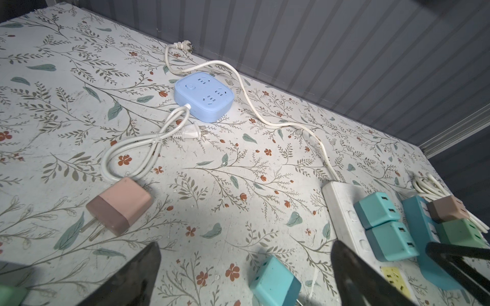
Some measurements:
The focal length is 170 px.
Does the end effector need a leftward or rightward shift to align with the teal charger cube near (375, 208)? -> Should be right.
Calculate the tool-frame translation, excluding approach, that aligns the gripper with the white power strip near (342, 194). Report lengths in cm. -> The sideways and vertical offset from the gripper's axis to the white power strip near (342, 194) is 17.4 cm to the right and 11.0 cm down.
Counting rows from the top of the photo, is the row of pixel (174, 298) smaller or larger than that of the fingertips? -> The row number is larger for pixel (174, 298).
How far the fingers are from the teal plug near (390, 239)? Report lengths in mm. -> Estimated at 251 mm.
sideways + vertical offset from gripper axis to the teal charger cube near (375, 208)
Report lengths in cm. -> The gripper should go 19.8 cm to the right and 9.9 cm down.
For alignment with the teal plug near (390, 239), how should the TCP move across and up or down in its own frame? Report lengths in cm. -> To center the teal plug near (390, 239) on the tool axis, the gripper moves 20.0 cm to the right and 11.6 cm down.
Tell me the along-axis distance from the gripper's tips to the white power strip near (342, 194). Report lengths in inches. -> Approximately 6.9 in.
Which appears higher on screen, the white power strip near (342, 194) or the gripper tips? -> The white power strip near (342, 194) is higher in the picture.
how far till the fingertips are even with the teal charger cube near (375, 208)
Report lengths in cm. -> 13.3 cm more.
